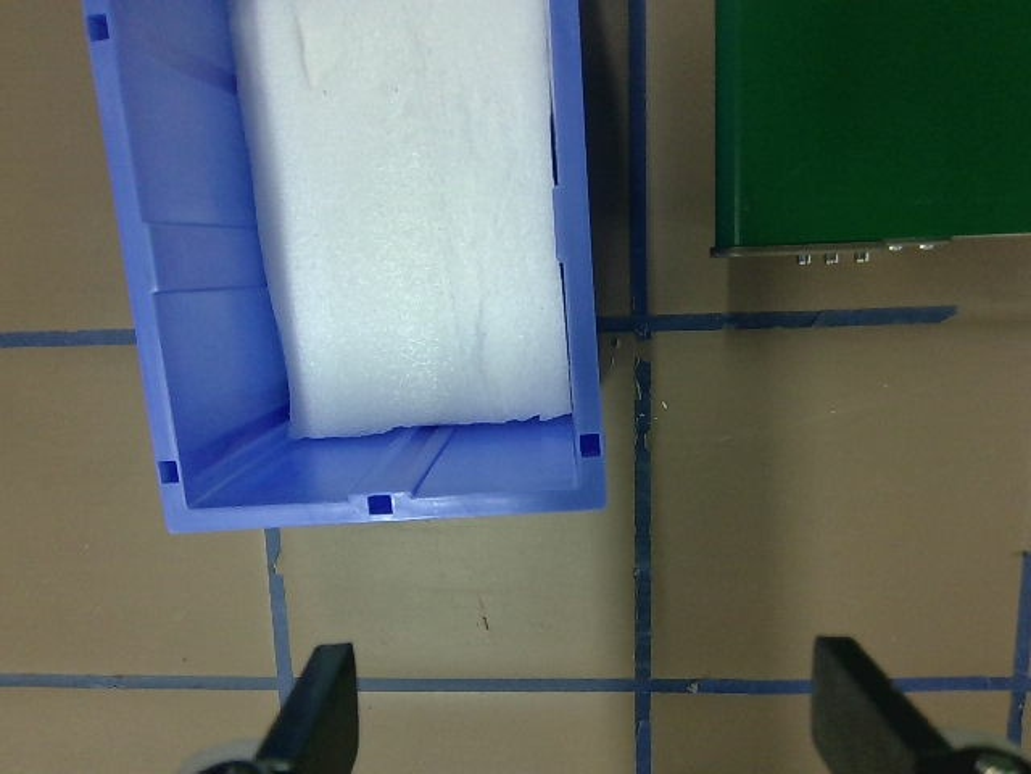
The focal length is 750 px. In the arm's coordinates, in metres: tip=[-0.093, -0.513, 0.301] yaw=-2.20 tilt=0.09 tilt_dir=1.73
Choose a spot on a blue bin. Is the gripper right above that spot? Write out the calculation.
Blue bin: pixel (234, 471)
Spot straight below the gripper: (572, 458)
Offset right in the image ≈ -0.170 m
Offset up in the image ≈ -0.018 m
Image right, in the arm's axes = (cos(yaw), sin(yaw)) = (cos(-2.20), sin(-2.20)) = (-0.589, -0.808)
Image up, in the arm's axes = (-sin(yaw), cos(yaw)) = (0.808, -0.589)
Move = offset right × image right + offset up × image up = -0.170 × (-0.589, -0.808) + (-0.018) × (0.808, -0.589) = (0.086, 0.148) m
New position = tip + move = (-0.093, -0.513) + (0.086, 0.148) = (-0.007, -0.365) m
Distance to move = √(0.086² + 0.148²) = 0.171 m
Lined up (within 0.02 m)? 0.171 ≥ 0.02, so no
